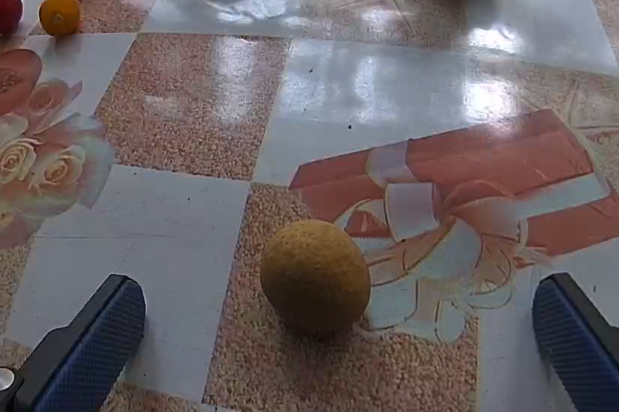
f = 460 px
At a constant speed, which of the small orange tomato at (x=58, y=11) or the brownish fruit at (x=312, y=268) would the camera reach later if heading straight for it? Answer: the small orange tomato
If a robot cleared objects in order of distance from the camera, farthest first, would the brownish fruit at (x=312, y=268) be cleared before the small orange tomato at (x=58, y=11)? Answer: no
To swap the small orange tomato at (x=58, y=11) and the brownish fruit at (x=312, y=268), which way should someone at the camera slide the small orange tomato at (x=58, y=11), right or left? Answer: right
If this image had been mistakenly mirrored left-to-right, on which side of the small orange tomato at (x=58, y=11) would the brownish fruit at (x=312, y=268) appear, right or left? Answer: left
